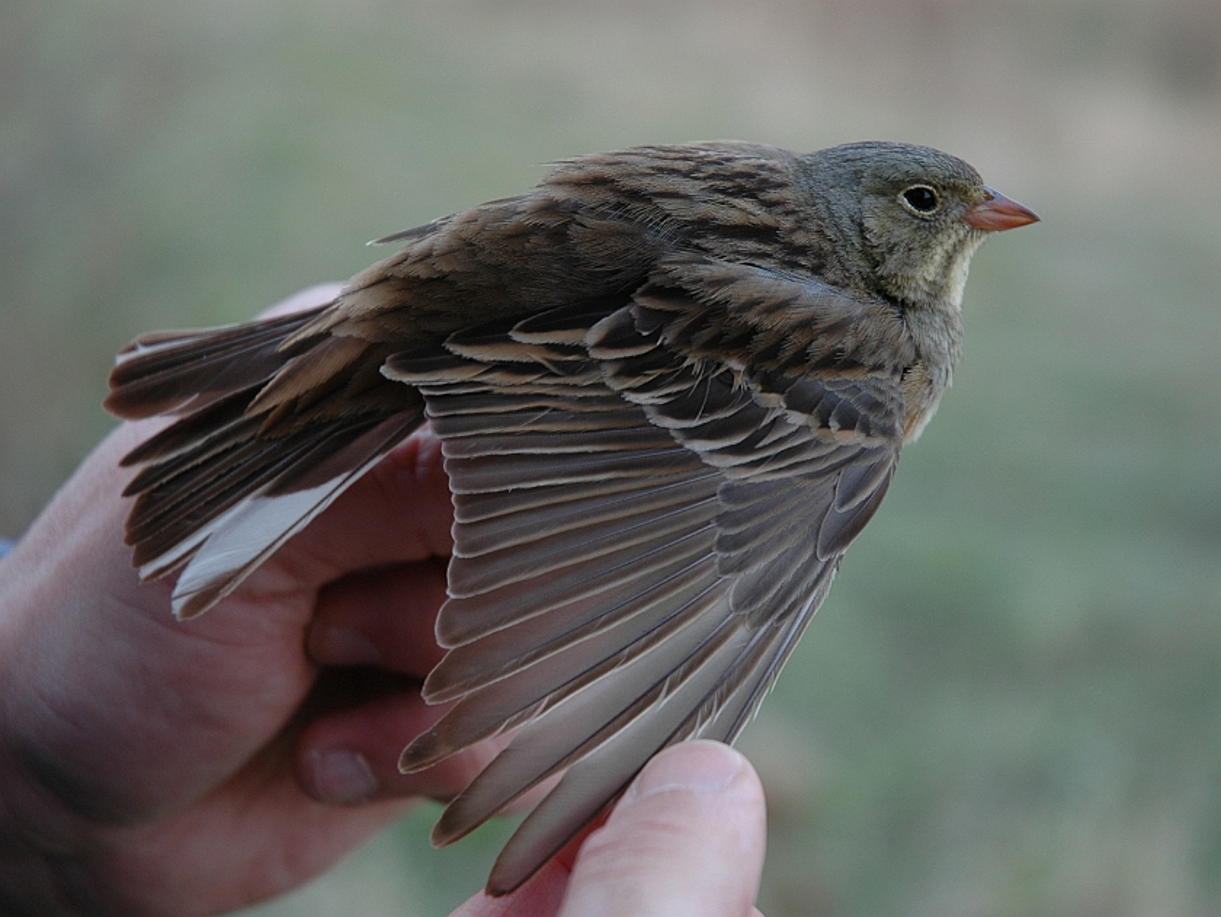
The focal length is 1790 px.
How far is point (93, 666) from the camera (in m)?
0.305
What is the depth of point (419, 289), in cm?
28.7
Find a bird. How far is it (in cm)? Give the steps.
Position in the image: (593, 439)
Edges: (179, 606), (1029, 221)
Apparent size = √((1029 - 179)² + (606 - 221)²) = 933 px
True size ≈ 14.8 cm
Distance from the camera = focal length · true size / apparent size = 1790 · 14.8 / 933 = 28.4 cm
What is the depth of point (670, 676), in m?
0.257
